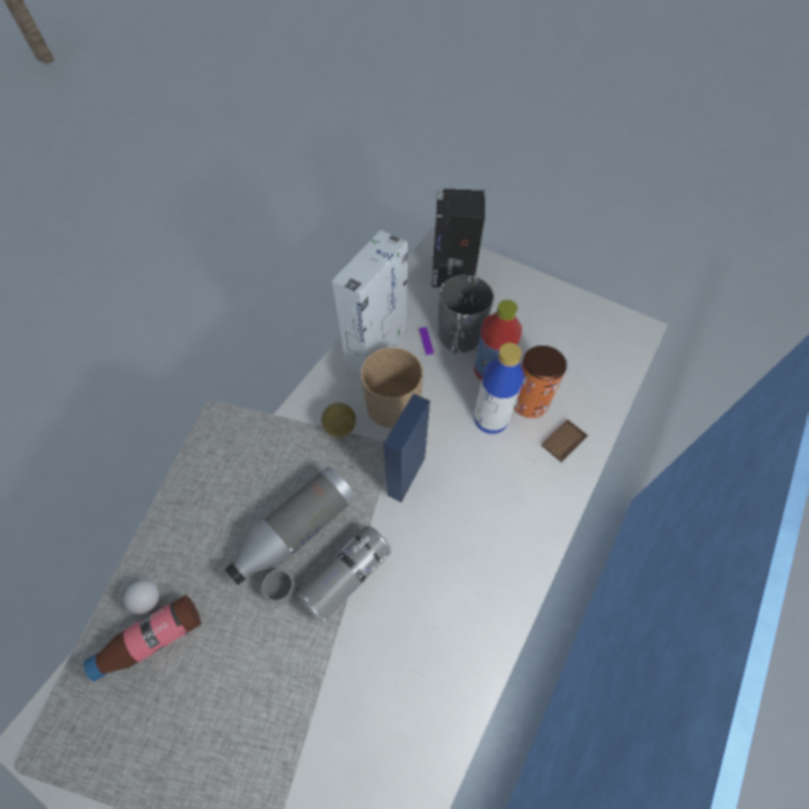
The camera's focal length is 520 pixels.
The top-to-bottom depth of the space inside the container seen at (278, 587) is 2.9 cm.
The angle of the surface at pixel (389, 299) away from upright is 0 deg.
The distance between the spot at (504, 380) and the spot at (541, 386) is 8.2 cm.
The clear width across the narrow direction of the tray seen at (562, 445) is 3.8 cm.
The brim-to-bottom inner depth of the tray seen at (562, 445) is 0.8 cm.
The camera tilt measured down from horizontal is 59 deg.
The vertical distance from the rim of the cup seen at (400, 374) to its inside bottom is 9.1 cm.
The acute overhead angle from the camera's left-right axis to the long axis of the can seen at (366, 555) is 46 deg.
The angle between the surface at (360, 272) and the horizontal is 0 deg.
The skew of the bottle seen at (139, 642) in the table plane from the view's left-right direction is 32 deg.
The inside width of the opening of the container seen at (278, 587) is 3.8 cm.
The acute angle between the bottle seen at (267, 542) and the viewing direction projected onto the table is 45 deg.
